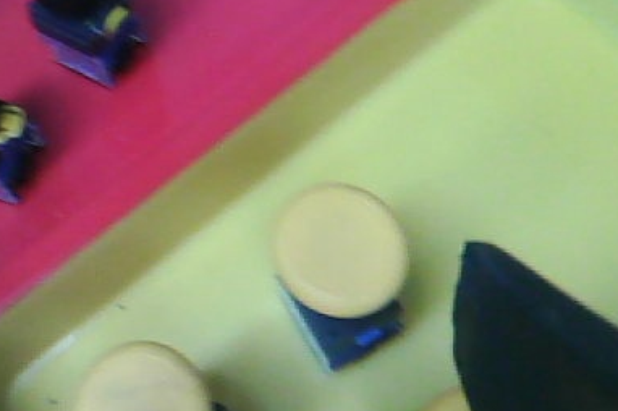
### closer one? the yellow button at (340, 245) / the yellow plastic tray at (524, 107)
Should be the yellow button.

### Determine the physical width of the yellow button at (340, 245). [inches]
My estimate is 1.4 inches.

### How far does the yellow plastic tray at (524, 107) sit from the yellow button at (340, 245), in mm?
Estimated: 134 millimeters.

